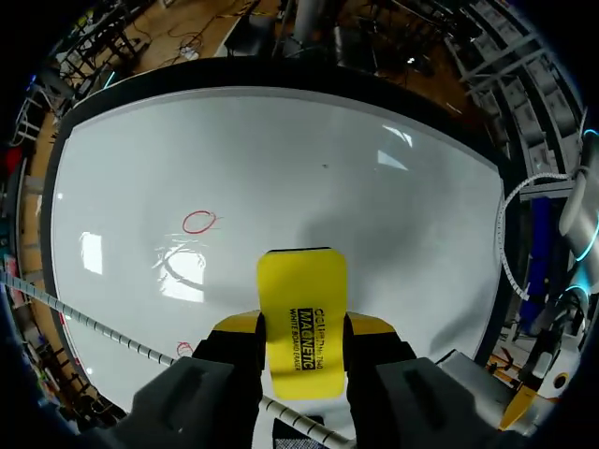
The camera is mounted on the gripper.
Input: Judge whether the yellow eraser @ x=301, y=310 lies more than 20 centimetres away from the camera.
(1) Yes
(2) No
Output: 2
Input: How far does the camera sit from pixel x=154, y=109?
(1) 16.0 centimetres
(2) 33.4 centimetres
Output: 1
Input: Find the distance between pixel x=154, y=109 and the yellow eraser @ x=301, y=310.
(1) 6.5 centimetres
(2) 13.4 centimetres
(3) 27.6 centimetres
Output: 3
